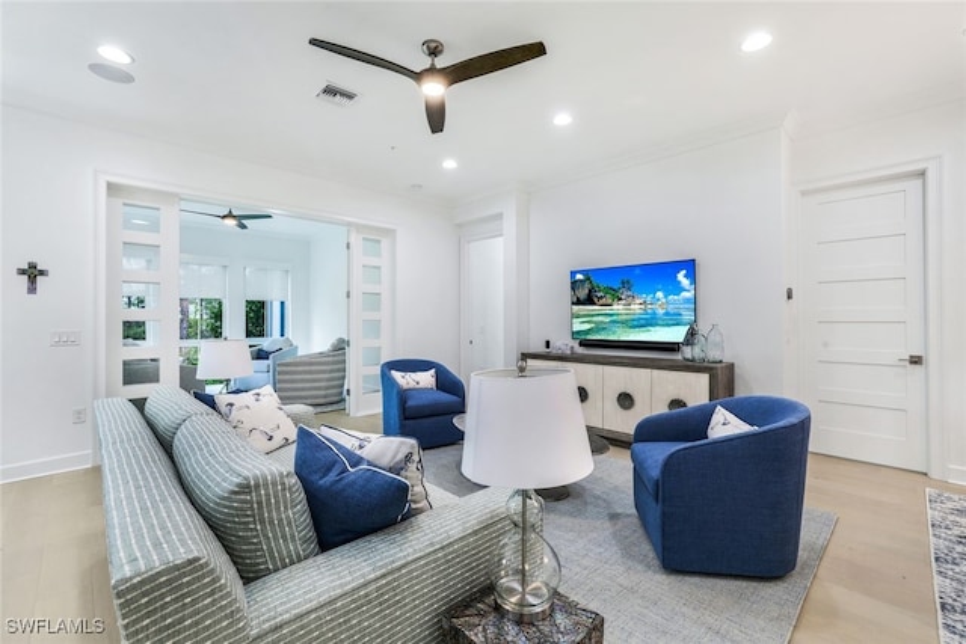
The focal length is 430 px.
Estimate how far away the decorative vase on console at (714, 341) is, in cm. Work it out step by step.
Edge pixels: (715, 323), (715, 362)
Physical size ~ 33.6 cm
Apparent size = 362 - 323 = 39 px
Depth = focal length * physical size / apparent size = 430 * 33.6 / 39 = 370.5 cm
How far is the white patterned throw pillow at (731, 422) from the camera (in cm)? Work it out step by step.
Edge pixels: (707, 428), (757, 428)
Physical size ~ 25.9 cm
Apparent size = 757 - 707 = 50 px
Depth = focal length * physical size / apparent size = 430 * 25.9 / 50 = 222.7 cm
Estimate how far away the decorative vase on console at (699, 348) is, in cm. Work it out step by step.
Edge pixels: (700, 331), (700, 362)
Physical size ~ 26.2 cm
Apparent size = 362 - 331 = 31 px
Depth = focal length * physical size / apparent size = 430 * 26.2 / 31 = 363.4 cm
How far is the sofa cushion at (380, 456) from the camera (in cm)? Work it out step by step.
Edge pixels: (324, 424), (420, 513)
Physical size ~ 43.0 cm
Apparent size = sqrt((420 - 324)**2 + (513 - 424)**2) = 131 px
Depth = focal length * physical size / apparent size = 430 * 43.0 / 131 = 141.1 cm
